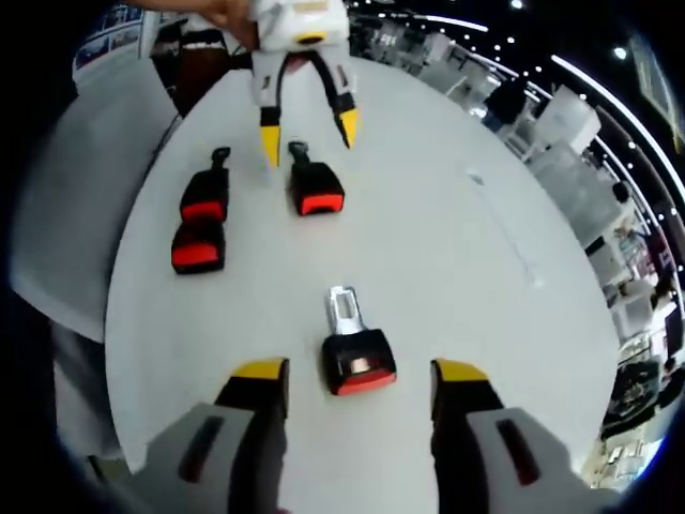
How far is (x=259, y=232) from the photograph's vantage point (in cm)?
21.2

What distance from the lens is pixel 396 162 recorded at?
344mm

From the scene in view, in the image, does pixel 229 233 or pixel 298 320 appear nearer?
pixel 298 320

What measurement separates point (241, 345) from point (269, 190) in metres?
0.175

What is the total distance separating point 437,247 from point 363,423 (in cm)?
20.8

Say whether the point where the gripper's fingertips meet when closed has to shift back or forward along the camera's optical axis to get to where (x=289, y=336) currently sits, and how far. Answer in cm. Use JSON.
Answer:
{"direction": "forward", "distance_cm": 4.4}

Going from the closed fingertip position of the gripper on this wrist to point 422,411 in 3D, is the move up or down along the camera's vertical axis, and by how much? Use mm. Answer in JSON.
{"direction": "down", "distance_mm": 68}

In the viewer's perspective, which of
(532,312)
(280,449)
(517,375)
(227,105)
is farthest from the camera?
(227,105)

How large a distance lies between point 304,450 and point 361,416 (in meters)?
0.053

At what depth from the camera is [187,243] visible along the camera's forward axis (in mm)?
151

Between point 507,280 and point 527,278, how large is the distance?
0.208ft

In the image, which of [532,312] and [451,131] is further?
[451,131]

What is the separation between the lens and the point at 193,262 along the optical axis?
0.155 metres

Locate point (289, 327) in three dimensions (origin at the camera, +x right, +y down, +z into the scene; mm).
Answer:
(-49, 52, 173)

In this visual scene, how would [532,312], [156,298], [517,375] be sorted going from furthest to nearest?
[532,312] → [517,375] → [156,298]

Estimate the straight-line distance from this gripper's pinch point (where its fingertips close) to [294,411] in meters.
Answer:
0.069

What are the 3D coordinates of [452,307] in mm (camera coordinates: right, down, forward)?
(109, 49, 222)

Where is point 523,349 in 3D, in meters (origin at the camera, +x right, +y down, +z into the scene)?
(0.229, 0.115, 0.216)

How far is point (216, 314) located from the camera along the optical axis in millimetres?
161

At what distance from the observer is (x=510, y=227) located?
35.0 centimetres

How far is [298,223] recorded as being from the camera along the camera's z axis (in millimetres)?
229

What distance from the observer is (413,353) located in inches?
7.34

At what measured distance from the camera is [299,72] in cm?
59.8

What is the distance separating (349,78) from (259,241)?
191mm

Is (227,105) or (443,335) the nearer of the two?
(443,335)

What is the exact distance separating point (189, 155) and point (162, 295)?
0.733 ft

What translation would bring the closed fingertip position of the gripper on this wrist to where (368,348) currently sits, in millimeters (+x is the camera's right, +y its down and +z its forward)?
(9, 0, 29)
